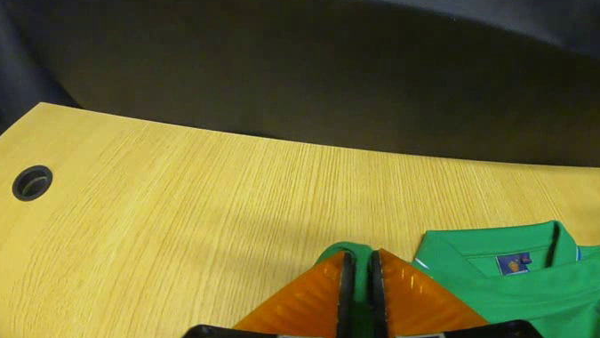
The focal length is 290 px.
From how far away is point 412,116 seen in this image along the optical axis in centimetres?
23.9

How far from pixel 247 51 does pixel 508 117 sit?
0.818 feet

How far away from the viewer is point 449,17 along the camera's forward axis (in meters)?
0.15

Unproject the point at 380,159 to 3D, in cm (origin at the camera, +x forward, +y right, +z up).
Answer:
(28.6, 8.2, 1.0)

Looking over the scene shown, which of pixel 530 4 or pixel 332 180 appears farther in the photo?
pixel 332 180

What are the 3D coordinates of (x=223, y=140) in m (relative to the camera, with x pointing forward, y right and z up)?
(0.310, -0.086, 0.032)

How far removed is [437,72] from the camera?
0.635ft

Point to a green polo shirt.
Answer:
(572,309)

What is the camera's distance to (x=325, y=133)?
281mm

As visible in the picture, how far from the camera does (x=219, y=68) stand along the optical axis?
234mm

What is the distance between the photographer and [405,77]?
0.671ft

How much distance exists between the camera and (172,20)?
199mm

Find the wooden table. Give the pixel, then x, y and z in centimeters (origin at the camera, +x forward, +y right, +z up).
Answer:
[164,221], at (24.3, -12.9, -5.8)

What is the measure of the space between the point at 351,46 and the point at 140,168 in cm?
25.9

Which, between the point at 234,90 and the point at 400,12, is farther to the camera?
the point at 234,90

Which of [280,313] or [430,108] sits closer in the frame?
[280,313]

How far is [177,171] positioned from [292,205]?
12.9 centimetres

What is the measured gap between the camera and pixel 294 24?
186mm

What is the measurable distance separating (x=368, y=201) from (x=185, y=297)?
0.19 metres
